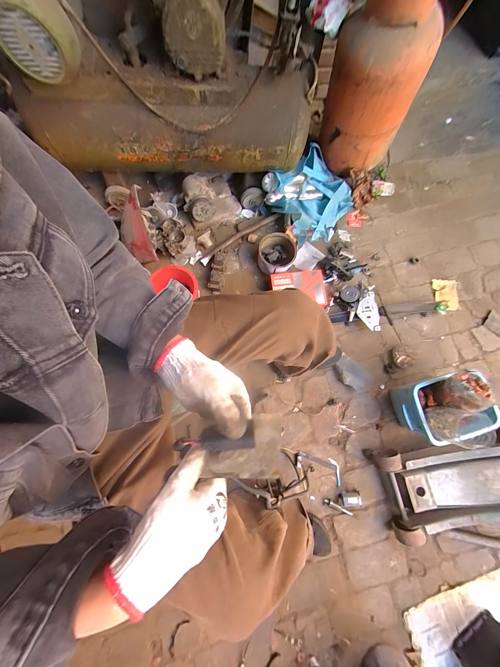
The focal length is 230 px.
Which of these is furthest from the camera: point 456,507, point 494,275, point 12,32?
point 494,275

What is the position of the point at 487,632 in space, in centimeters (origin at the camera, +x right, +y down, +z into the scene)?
(68.6, 86.4, 66.8)

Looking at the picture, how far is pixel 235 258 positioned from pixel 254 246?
102mm

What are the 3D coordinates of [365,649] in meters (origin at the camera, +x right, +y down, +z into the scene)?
(0.345, 0.949, 0.693)

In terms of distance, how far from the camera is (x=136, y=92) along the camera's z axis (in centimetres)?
64.6

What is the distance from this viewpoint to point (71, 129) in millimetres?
701

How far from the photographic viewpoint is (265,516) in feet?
1.664

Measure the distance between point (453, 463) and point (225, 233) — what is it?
1196 mm

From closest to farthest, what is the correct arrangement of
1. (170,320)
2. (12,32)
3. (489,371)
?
(170,320), (12,32), (489,371)

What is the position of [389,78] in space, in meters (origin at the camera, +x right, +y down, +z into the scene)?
(0.455, -0.831, 0.754)

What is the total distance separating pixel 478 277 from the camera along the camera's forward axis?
3.354ft

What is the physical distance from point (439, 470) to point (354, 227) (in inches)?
39.63

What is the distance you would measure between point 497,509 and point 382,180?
1.372m

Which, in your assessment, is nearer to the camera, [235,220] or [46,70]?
[46,70]

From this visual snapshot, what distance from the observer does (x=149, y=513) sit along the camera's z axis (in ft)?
0.712

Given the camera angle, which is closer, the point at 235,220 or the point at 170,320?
the point at 170,320

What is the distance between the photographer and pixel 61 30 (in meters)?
0.508

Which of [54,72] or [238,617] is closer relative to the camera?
[238,617]

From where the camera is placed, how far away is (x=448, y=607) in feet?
2.348

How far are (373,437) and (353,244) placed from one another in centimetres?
82.1

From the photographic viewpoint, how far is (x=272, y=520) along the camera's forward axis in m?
0.500

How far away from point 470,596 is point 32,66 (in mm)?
1880

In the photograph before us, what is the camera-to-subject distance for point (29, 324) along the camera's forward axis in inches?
6.09
